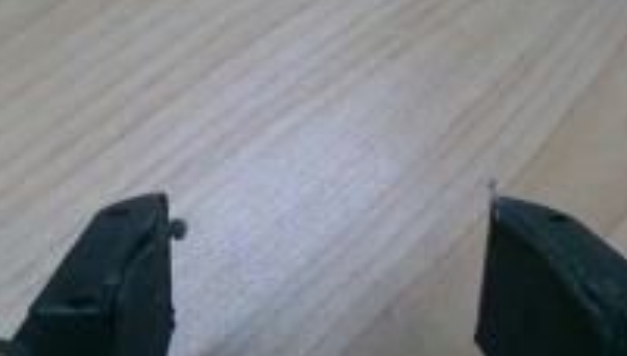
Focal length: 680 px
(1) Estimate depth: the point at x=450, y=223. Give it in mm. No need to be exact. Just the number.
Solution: 132
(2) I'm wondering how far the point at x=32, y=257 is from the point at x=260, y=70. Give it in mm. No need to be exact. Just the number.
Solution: 64
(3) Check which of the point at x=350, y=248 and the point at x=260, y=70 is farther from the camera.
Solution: point at x=260, y=70
